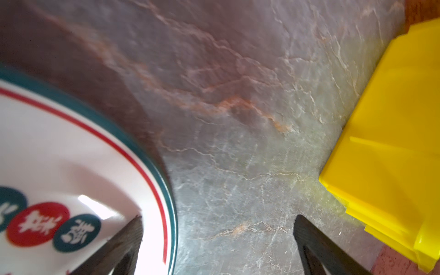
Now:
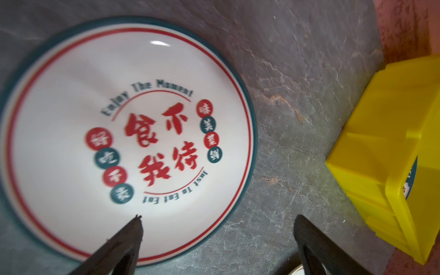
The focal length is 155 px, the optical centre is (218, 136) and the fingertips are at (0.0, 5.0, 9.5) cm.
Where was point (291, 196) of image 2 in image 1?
[270, 237]
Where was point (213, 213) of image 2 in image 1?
out of view
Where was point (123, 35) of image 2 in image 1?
out of view
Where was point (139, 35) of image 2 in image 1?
out of view
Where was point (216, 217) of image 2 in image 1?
out of view
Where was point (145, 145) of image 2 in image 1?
out of view
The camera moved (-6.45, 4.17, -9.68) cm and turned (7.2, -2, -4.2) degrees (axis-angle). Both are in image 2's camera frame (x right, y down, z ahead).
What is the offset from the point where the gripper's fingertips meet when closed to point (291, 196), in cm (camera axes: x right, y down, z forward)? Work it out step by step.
Same point in image 1: (270, 237)
Lens distortion: small
Corrected for the turn = (270, 237) rotated by (-7.2, 2, 4.2) degrees = (272, 273)
Shift in y = 273 − 196 = 77 px
Pixels from centre = 273 − 136 = 137 px
Depth = (focal length × move down − pixels from centre × move ahead) / shift = (155 × 4.17 − 137 × (-9.68)) / 77 = (646.35 − (-1326.16)) / 77 = 1972.51 / 77 = 25.6 cm
Right of the camera ≈ 12.2 cm
Down from the camera ≈ 9.3 cm
Offset = (right, down, depth) − fingertips = (12.2, 9.3, 25.6) − (0.0, 5.0, 9.5) = (12.2, 4.3, 16.1) cm
Would the fingertips close on that exact spot? no
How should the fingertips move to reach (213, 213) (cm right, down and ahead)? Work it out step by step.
Same point in image 1: out of view, so can't triangulate
Estimated depth ≈ 18.1 cm
Right of the camera ≈ -0.6 cm
Down from the camera ≈ 8.4 cm
Offset = (right, down, depth) − fingertips = (-0.6, 8.4, 18.1) − (0.0, 5.0, 9.5) = (-0.6, 3.4, 8.6) cm
Would the fingertips close on that exact spot? no
